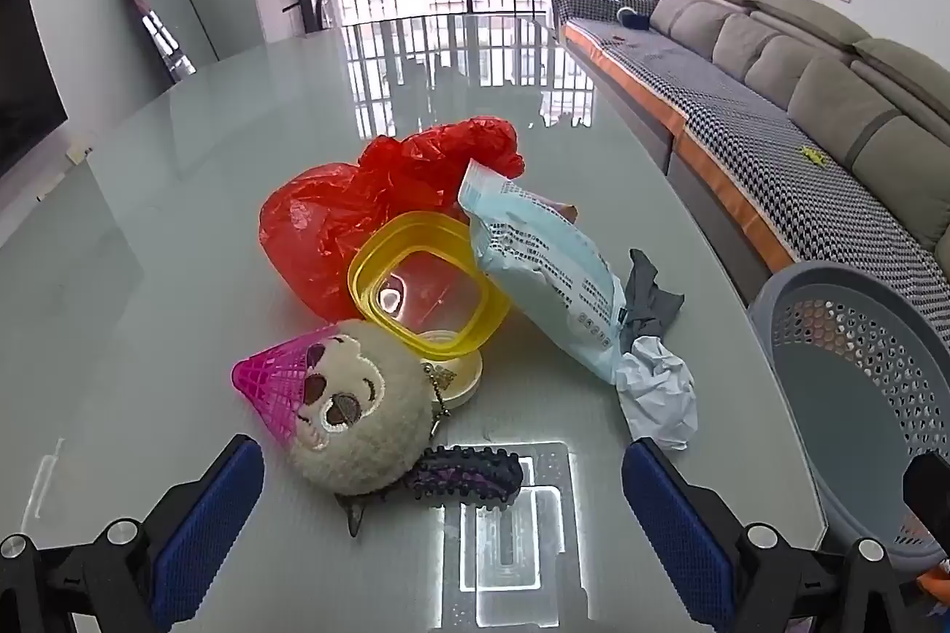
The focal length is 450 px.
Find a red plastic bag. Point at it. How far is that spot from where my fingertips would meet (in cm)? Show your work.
Where the fingertips would meet: at (444, 432), depth ≈ 13.1 cm
Red plastic bag: at (315, 222), depth ≈ 21.3 cm
Ahead = object depth − fingertip depth = 21.3 − 13.1 = 8.2 cm
Right of the fingertips ≈ -6.4 cm
Down from the fingertips ≈ -8.1 cm
Total distance = √(ahead² + right² + down²) = √(8.2² + (-6.4)² + (-8.1)²) = 13.2 cm
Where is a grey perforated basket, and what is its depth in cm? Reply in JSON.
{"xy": [822, 347], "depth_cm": 31.5}
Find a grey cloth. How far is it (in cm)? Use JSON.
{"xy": [652, 308], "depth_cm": 22.1}
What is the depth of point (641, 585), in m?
0.140
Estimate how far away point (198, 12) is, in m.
1.651
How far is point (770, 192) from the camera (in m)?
0.823
